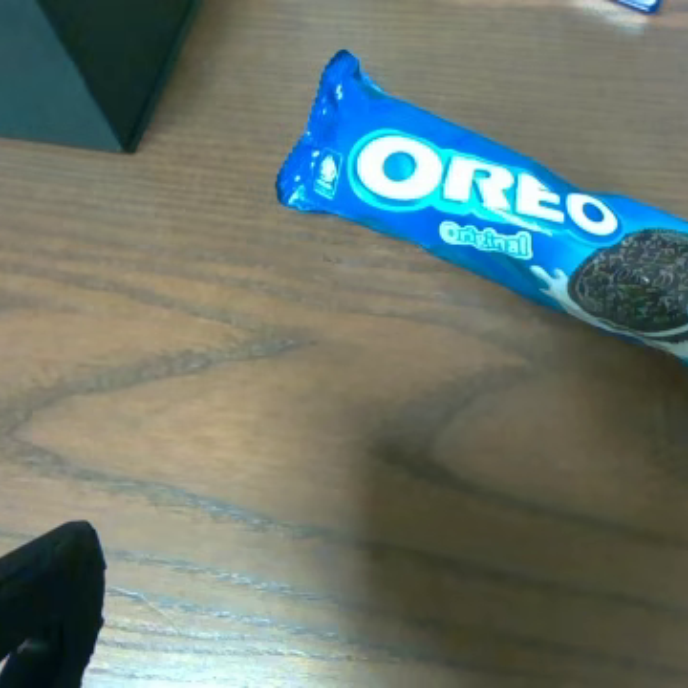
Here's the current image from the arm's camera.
What's the distance between the gripper's fingertips and the Oreo pack at (555, 228)? 12.9 centimetres
